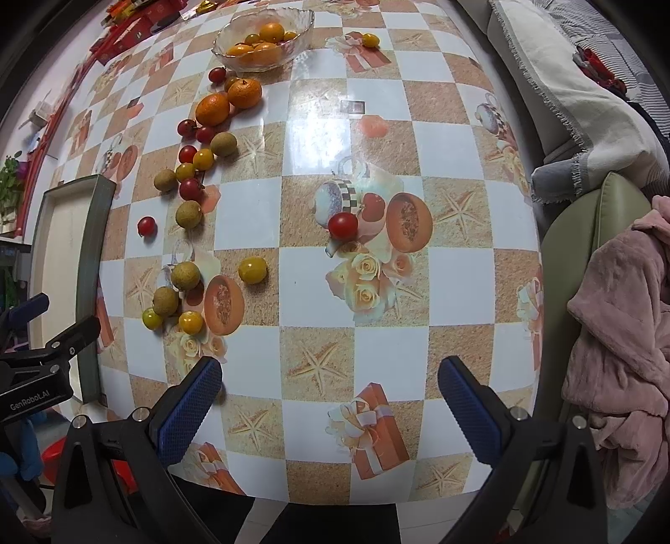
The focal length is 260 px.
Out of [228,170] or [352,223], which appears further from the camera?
[228,170]

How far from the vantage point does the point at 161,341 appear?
0.714ft

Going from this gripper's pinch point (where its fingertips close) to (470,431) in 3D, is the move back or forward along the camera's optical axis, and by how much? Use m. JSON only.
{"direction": "back", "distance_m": 0.058}

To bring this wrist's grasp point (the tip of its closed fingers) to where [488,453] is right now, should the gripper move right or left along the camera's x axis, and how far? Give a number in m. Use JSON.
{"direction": "right", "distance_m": 0.049}

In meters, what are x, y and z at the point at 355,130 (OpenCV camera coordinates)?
(0.026, -0.149, 0.214)

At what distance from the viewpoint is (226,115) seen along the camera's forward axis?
211 mm

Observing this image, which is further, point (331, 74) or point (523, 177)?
point (331, 74)

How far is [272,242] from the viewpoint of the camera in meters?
0.214

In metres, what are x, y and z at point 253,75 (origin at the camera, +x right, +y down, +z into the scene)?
(-0.091, -0.255, 0.225)

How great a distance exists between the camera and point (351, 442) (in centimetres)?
20.2

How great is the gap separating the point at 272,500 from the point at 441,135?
41.7cm

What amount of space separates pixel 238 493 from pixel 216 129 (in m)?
0.402

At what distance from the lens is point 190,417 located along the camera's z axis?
0.241ft

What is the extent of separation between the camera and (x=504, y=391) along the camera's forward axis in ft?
0.615

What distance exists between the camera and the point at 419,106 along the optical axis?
209 mm

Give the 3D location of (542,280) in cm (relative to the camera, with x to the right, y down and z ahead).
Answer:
(21.5, -0.5, 19.3)

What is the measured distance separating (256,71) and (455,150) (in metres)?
0.241

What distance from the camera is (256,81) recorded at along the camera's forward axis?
0.651ft

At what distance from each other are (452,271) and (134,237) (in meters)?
0.325

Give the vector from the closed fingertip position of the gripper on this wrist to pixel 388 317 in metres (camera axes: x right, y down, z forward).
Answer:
(0.048, -0.011, 0.077)

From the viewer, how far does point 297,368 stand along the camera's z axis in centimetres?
20.9

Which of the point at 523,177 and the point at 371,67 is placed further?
the point at 371,67

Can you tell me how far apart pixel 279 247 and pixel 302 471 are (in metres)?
0.213

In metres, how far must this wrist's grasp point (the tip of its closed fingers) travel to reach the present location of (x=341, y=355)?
0.081

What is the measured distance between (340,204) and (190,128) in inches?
7.39
